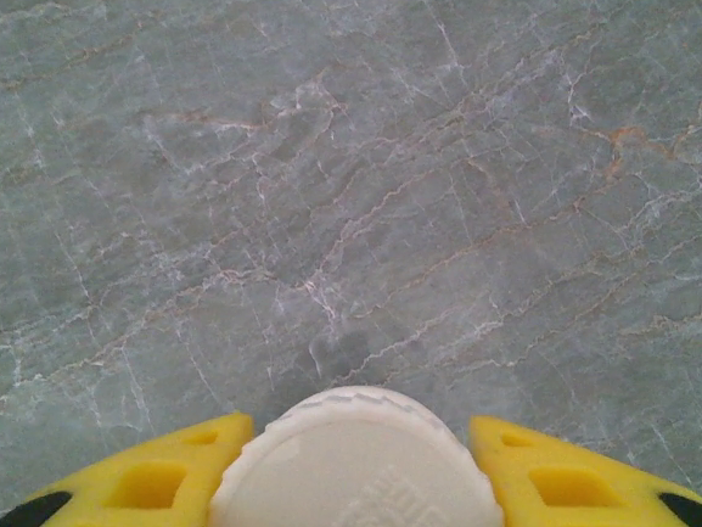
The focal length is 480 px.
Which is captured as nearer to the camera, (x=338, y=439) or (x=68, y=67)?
(x=338, y=439)

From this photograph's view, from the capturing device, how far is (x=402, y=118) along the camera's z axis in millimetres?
208

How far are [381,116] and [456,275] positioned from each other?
0.253 feet

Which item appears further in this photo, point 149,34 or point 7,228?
point 149,34

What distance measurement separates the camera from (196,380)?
0.183 m

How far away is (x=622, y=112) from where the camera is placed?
213 millimetres

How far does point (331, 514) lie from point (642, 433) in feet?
0.555

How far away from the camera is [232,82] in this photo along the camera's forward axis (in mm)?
209

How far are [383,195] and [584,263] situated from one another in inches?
3.53

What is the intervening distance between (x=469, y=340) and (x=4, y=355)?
0.588ft

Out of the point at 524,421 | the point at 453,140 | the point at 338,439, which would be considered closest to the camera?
the point at 338,439

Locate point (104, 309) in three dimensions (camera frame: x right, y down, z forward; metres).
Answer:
(-0.096, 0.018, 0.187)

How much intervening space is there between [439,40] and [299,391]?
16.7 cm

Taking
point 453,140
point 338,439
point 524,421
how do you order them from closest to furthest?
1. point 338,439
2. point 524,421
3. point 453,140

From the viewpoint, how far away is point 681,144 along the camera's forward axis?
8.32 inches

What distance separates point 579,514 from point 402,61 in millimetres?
199

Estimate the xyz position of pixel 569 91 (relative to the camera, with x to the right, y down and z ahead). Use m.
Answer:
(0.100, -0.079, 0.214)

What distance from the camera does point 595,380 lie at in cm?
18.8

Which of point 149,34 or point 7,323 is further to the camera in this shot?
point 149,34

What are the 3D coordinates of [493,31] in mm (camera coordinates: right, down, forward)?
(67, -109, 220)

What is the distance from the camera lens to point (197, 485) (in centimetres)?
6.6

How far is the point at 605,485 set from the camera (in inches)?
2.75

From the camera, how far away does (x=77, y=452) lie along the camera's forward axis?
0.176 meters
